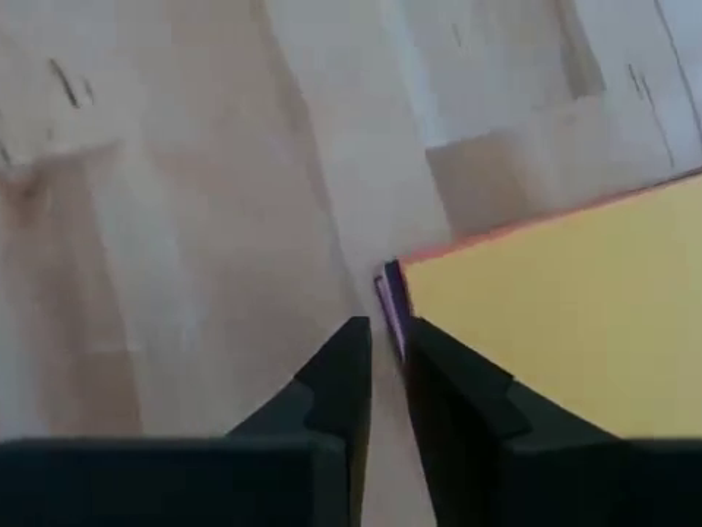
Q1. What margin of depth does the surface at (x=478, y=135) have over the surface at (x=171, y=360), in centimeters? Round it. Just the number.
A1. 4

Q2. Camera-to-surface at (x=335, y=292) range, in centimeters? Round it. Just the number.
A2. 15

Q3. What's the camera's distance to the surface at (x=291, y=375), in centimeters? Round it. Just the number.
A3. 15

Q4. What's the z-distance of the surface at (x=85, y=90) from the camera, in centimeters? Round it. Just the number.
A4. 14

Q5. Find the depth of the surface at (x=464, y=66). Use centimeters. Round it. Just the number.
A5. 17

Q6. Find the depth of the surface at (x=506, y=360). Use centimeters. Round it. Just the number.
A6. 17

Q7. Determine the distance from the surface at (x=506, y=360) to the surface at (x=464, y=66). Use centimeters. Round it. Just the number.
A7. 11

